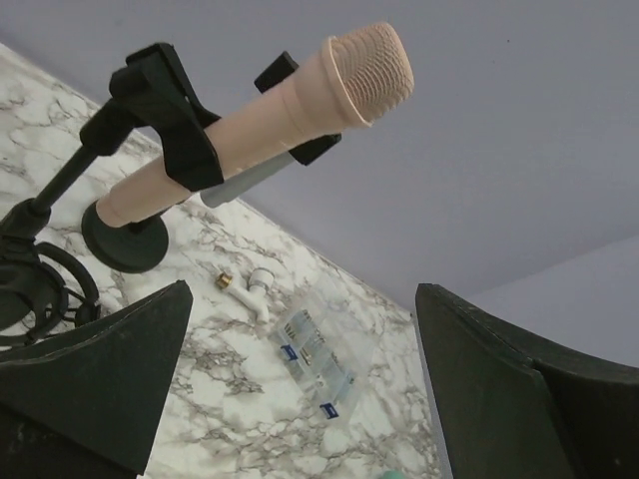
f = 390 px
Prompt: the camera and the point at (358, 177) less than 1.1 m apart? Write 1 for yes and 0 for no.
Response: 1

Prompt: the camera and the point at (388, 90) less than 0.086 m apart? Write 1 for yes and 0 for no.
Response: 0

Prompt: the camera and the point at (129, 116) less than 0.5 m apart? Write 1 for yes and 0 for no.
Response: 1

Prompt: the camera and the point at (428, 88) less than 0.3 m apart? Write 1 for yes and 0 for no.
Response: 0

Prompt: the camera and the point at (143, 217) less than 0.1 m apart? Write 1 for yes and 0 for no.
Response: 0

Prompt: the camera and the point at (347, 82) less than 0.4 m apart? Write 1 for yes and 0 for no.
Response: 1

